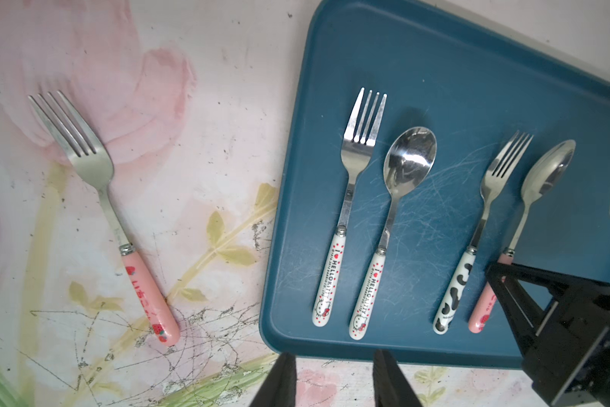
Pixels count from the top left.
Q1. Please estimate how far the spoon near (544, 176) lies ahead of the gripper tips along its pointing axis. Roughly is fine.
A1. The spoon near (544, 176): 0.14 m.

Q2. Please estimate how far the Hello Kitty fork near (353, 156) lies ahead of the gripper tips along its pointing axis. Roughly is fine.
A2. The Hello Kitty fork near (353, 156): 0.13 m.

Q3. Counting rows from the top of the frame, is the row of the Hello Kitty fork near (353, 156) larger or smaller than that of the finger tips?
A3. The row number is smaller for the Hello Kitty fork near (353, 156).

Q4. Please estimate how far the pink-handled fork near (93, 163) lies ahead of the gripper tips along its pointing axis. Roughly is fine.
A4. The pink-handled fork near (93, 163): 0.11 m.

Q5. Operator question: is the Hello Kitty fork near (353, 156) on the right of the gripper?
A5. Yep.

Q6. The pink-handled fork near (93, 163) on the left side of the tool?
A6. Yep.

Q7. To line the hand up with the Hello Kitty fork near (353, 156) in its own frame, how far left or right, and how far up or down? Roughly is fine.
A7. It's 0.01 m to the right and 0.04 m up in the gripper's frame.

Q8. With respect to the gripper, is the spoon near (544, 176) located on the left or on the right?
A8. Right, no doubt.

